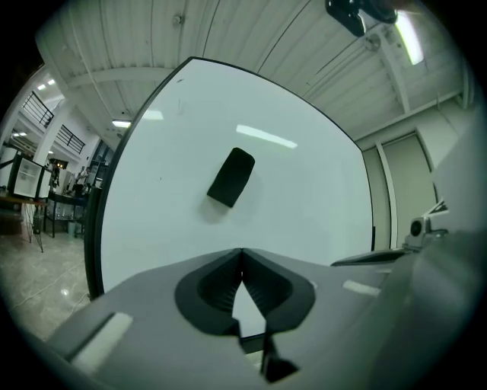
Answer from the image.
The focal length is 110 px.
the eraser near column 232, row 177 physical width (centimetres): 5.1
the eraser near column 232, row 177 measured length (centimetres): 10.1
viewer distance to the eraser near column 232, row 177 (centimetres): 19.3
